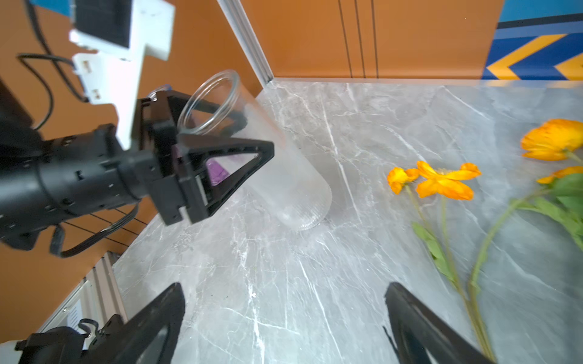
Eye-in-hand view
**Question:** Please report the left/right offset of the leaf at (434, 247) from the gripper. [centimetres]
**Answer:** My estimate is 18.5 centimetres to the right.

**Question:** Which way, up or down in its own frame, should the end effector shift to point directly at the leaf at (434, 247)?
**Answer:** You'd move down.

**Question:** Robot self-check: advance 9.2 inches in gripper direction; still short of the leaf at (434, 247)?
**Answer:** no

